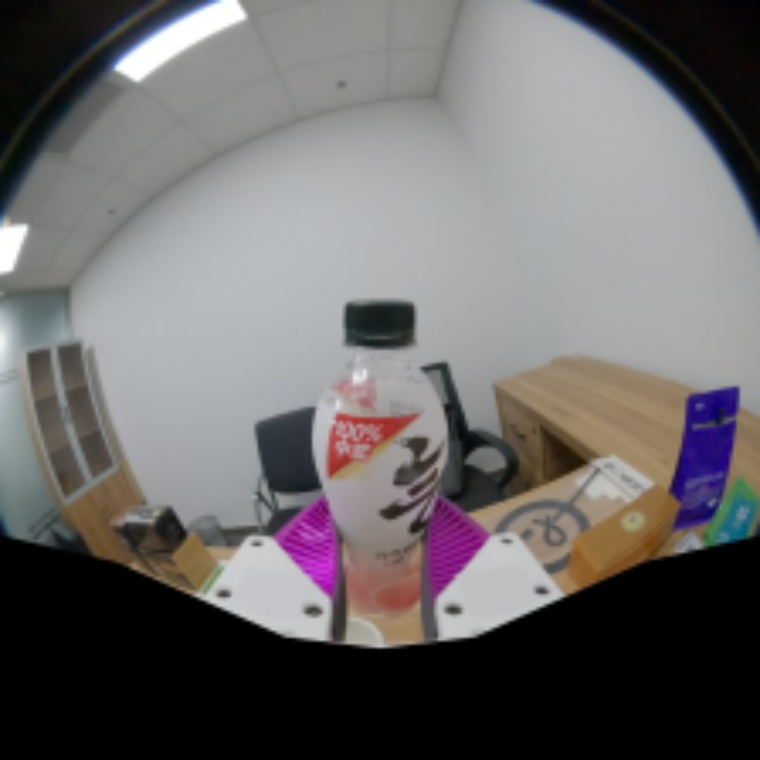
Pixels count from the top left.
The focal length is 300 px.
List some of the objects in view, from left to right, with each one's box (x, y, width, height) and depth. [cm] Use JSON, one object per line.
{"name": "black office chair", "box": [254, 407, 68, 129], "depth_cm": 133.5}
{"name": "black office chair", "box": [421, 363, 98, 149], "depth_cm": 101.3}
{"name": "wooden desk", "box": [495, 356, 265, 136], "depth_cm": 69.1}
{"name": "wooden cabinet", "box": [495, 380, 92, 112], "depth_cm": 79.7}

